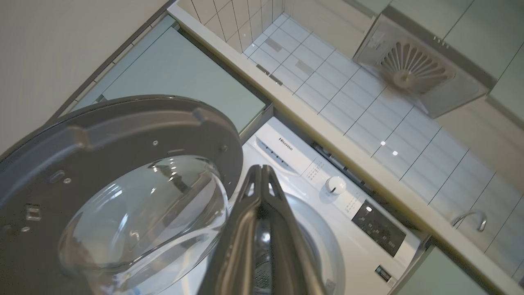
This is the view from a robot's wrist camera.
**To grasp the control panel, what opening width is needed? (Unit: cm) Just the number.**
7.0

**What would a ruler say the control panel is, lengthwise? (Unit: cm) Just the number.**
13.7

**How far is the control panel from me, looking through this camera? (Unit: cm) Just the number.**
53.2

